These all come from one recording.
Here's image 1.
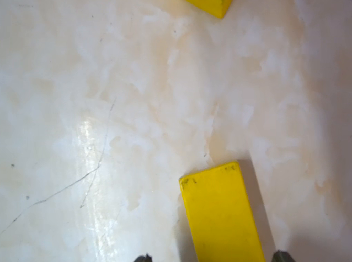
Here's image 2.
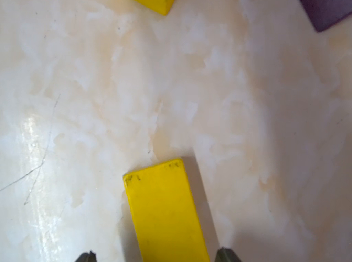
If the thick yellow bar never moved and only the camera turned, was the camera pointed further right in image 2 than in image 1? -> yes
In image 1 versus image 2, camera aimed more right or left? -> left
